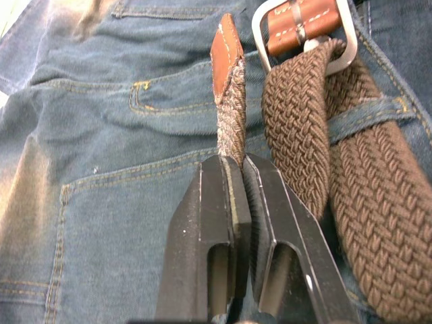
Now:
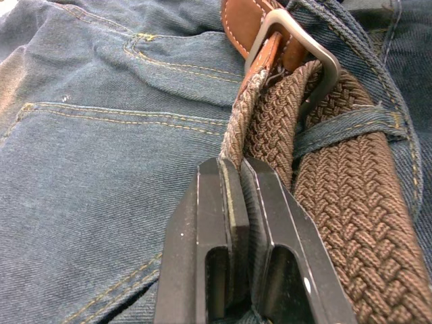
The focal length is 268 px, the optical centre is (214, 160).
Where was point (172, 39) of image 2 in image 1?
[167, 80]
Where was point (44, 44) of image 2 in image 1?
[54, 128]
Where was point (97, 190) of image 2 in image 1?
hidden
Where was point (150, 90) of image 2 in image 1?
[169, 138]
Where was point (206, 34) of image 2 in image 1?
[197, 68]
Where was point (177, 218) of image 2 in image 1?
on the gripper
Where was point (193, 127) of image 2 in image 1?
hidden
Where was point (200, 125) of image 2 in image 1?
hidden
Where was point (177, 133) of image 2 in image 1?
hidden
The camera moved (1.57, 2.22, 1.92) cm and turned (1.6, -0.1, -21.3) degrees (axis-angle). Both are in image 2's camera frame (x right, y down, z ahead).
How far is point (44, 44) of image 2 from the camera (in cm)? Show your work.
Same point in image 1: (54, 128)
Lens distortion: small
Corrected for the turn = (54, 128) rotated by (-1.6, 0.1, 21.3) degrees = (77, 80)
Parallax in y = 80 - 44 = 36 px
Pixels from centre = 80 - 160 = -80 px
Depth = (focal length · move down - pixels from centre · move ahead) / parallax = (268 · 2.22 - (-80) · 1.92) / 36 = (594.96 - (-153.6)) / 36 = 748.56 / 36 = 20.8 cm
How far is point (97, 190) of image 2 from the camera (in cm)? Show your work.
Same point in image 1: hidden, so can't triangulate
Depth by eye ≈ 12.7 cm
